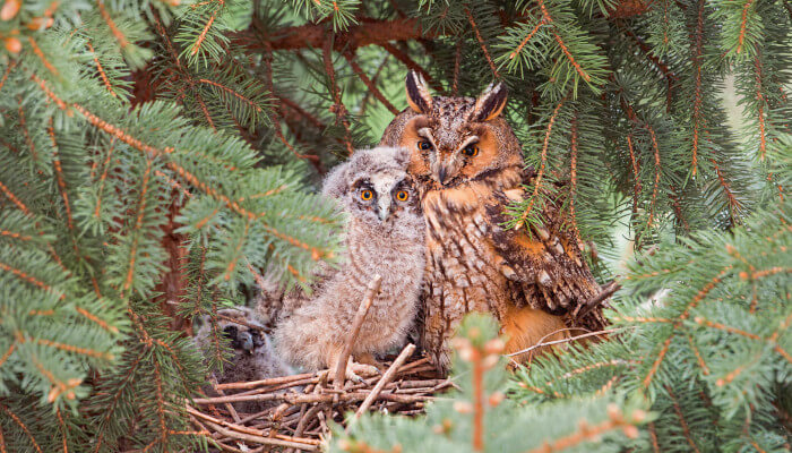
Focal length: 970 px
Prompt: What is the distance between the stick in nest near column 355, row 330 and the fluffy owl chick near column 362, row 258, measured point to point (cm)? Round it. Use a full sentence.
Response: The Euclidean distance from the stick in nest near column 355, row 330 to the fluffy owl chick near column 362, row 258 measures 12 cm.

Prompt: how long is the stick in nest near column 355, row 330
Report lengths in cm. Round it. Use a full sentence.
Response: In the real world, the longest dimension of the stick in nest near column 355, row 330 is about 10 cm.

Prompt: how big is the fluffy owl chick near column 362, row 258 lengthwise
Report lengths in cm. Round it. Use a full sentence.
Response: A ruler laid along the fluffy owl chick near column 362, row 258 would read about 23 cm.

Prompt: Need depth of the fluffy owl chick near column 362, row 258 from the camera. Report lengths in cm. Round it. Use a full sentence.
Response: The camera is separated from the fluffy owl chick near column 362, row 258 by 94 cm.

